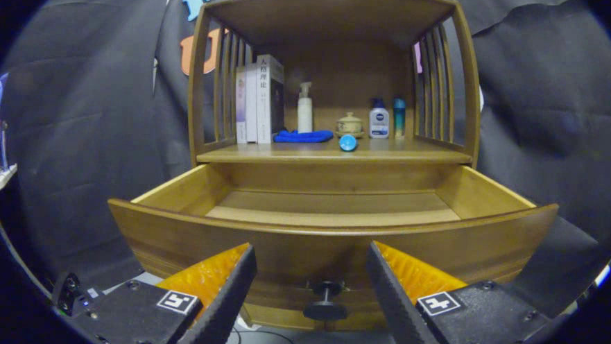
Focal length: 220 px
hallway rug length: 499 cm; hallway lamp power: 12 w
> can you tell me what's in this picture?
a gripper with orange-lined fingers is in front of a wooden cabinet with an open, empty-looking drawer, and books, bottles, a blue cloth and a small lidded pot sit on the shelf above.
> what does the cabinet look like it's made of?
it looks like it's made of wood.
> What's the z-distance of the point at (346, 53) from the camera?
60.8 cm.
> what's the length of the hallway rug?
the hallway rug is 499 cm long.
> The brown wooden cabinet at (328, 156) is how far from the camera?
37.2 cm.
> Depth of the white pump bottle at (304, 107) from the viewer?
63.3 cm.
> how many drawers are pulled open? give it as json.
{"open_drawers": 1}
> Along the viewing direction, how far away is the point at (195, 71)?
35.6 cm.
